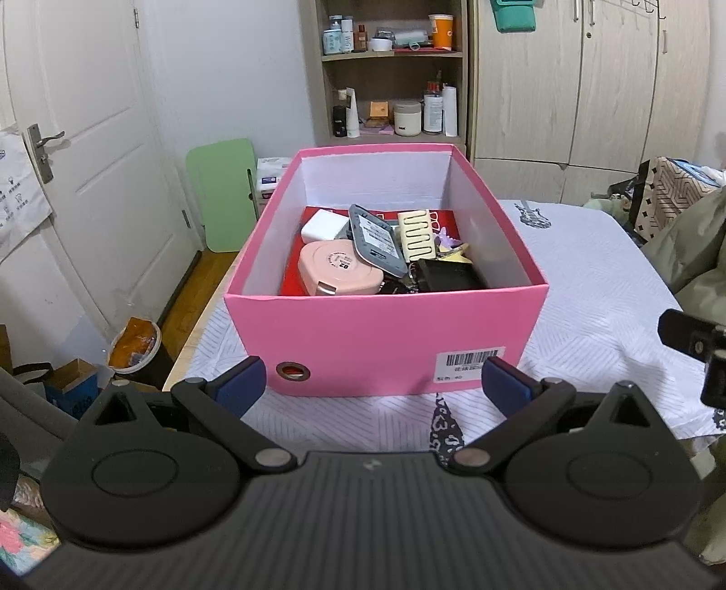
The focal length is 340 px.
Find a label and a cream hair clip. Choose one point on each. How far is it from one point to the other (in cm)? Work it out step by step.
Label: at (376, 238), depth ~ 34.7 cm
Cream hair clip: at (417, 233), depth ~ 35.2 cm
Difference in the image plane ~ 4.4 cm
Depth difference = 35.2 - 34.7 = 0.5 cm
Total distance = sqrt(difference in the image plane**2 + depth difference**2) = sqrt(4.4**2 + 0.5**2) = 4.4 cm
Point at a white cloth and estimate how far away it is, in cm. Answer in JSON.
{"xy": [590, 282], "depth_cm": 36.6}
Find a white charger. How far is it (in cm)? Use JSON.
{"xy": [320, 225], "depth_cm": 37.0}
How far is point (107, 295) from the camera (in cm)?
103.1
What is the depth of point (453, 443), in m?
0.234
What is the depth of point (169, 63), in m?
1.155
